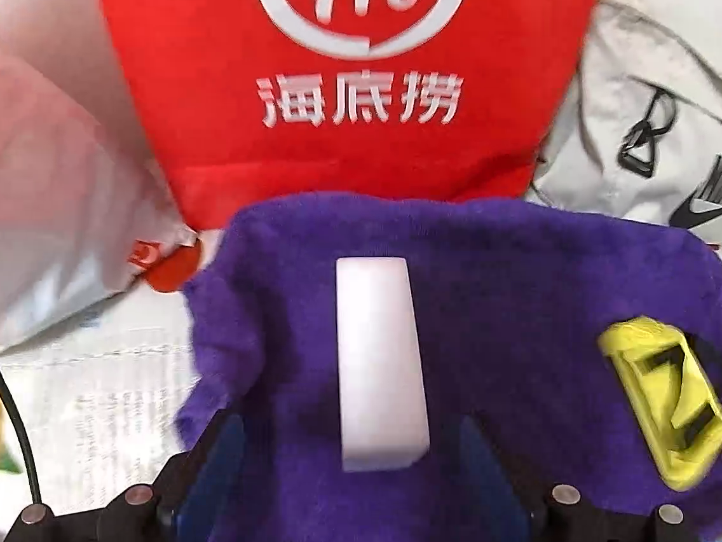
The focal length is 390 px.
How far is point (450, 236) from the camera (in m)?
0.211
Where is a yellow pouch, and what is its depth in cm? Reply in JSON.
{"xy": [667, 399], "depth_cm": 16.1}
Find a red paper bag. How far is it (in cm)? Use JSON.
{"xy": [346, 34], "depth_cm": 13.3}
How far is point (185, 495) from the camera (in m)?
0.073
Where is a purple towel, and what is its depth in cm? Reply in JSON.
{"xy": [486, 333], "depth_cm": 20.1}
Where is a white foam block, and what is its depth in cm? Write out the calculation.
Location: (381, 361)
Edges: (337, 365), (420, 361)
Size in the image = √((420 - 337)² + (365 - 361)²) = 83 px
Real size ≈ 3.0 cm
Distance = focal length · real size / size in the image = 390 · 3.0 / 83 = 14.1 cm
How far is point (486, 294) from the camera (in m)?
0.212
